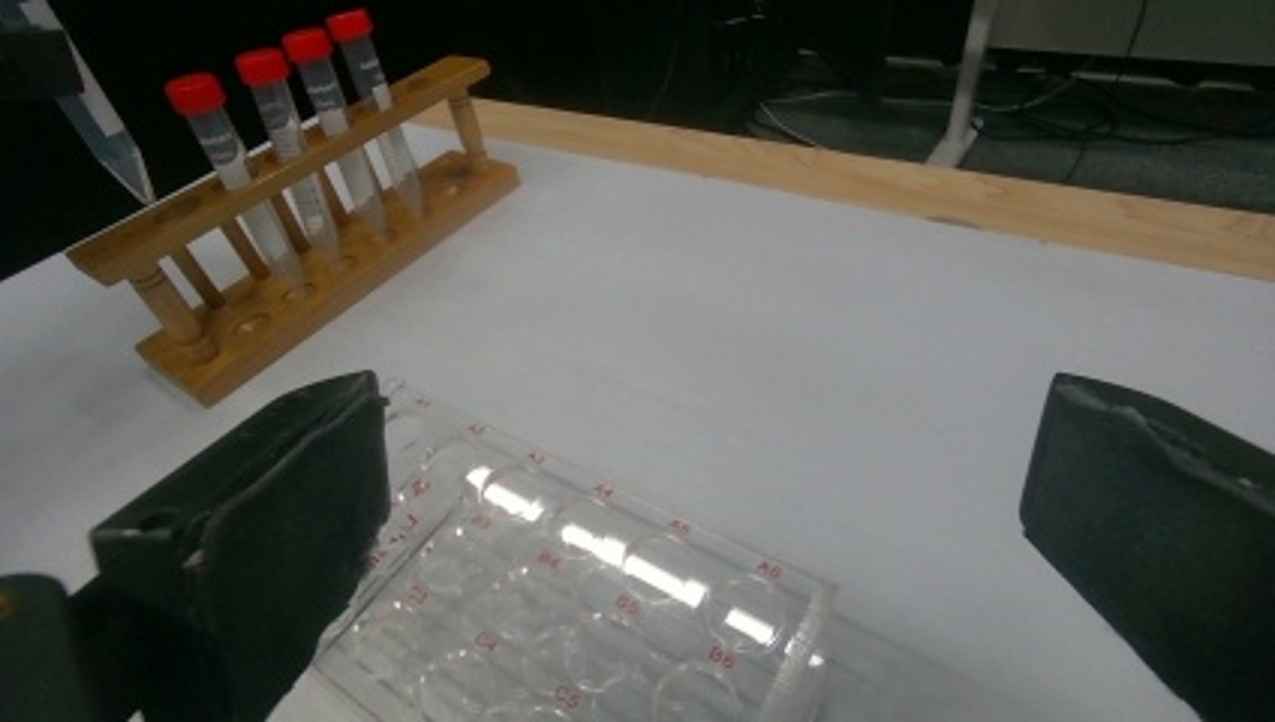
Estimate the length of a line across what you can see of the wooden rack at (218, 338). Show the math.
Physical size ≈ 21.7 cm
Edges: (158, 317), (483, 148)
Size in pixels = sqrt((483 - 158)^2 + (317 - 148)^2) = 366 px
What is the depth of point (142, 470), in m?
0.304
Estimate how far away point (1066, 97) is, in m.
1.712
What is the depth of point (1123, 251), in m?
0.359
